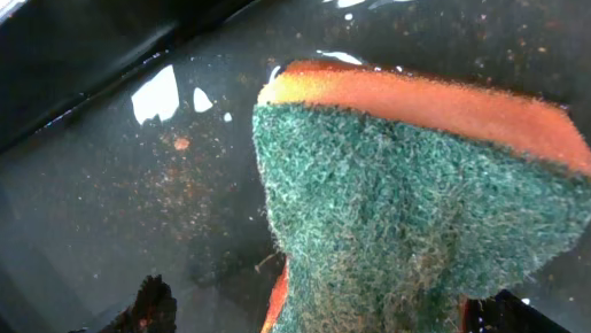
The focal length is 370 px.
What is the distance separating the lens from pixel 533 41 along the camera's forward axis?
0.07 meters

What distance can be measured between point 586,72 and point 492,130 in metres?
0.04

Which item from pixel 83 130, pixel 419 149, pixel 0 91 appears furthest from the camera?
pixel 83 130

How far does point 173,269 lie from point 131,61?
6.2 centimetres

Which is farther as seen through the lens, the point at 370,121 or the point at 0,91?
the point at 0,91

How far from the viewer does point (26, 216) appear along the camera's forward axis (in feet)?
0.41

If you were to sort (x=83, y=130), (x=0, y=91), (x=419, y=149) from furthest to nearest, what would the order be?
(x=83, y=130) → (x=0, y=91) → (x=419, y=149)

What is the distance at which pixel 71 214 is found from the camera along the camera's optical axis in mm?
120

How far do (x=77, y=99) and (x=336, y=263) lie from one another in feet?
0.27

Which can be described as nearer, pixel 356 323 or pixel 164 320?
pixel 356 323

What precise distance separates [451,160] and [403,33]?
0.113 feet

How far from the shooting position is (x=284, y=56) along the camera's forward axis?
0.09 m

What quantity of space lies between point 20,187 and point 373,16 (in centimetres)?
11.8

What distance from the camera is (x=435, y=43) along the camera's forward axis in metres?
0.08

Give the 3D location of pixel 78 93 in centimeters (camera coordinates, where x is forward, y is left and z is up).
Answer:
(9.9, 5.5, 1.9)

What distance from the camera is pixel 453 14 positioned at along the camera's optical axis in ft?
0.24

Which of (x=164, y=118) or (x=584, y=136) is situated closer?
(x=584, y=136)

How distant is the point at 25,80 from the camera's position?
82 mm

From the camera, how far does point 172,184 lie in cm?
10.6

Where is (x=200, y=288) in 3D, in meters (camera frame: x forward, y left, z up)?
(0.117, 0.029, -0.038)

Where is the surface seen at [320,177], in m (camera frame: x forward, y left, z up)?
(0.063, -0.004, -0.002)

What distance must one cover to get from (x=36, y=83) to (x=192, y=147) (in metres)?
0.04

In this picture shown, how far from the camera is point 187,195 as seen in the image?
10.6cm
